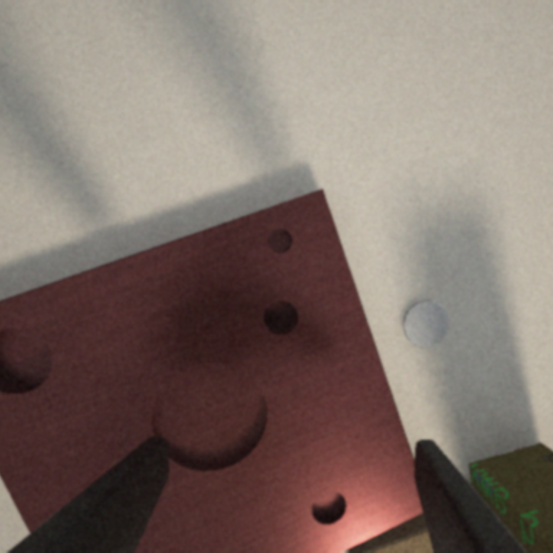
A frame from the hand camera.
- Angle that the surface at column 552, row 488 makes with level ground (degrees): 90 deg
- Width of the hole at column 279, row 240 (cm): 0.8 cm
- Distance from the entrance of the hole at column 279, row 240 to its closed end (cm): 0.6 cm
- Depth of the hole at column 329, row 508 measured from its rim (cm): 0.5 cm
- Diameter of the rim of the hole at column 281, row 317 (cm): 1.2 cm
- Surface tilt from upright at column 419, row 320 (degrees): 90 deg
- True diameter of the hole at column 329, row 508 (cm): 1.3 cm
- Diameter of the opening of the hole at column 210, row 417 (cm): 3.8 cm
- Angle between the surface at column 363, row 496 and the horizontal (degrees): 0 deg
